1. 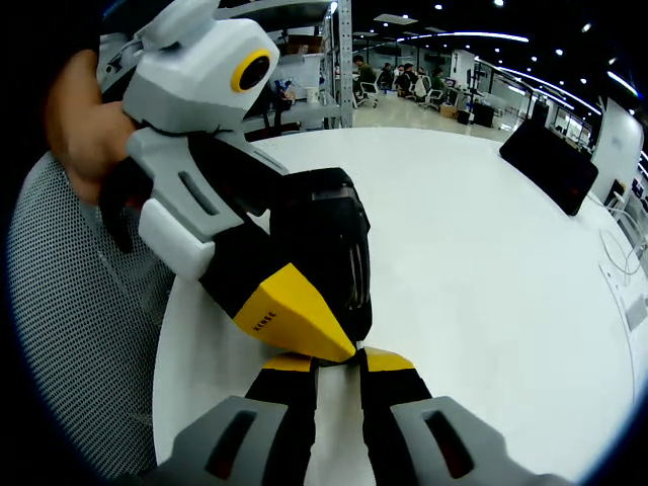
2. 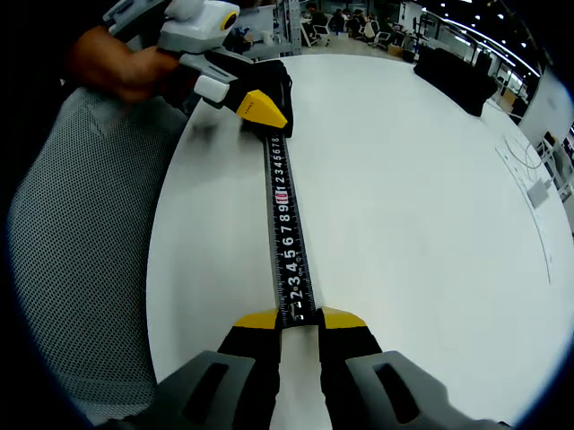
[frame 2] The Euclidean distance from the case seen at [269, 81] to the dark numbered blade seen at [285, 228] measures 14.9 cm.
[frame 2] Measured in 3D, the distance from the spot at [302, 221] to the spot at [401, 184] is 10.7 cm.
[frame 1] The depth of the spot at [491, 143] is 40.9 cm.
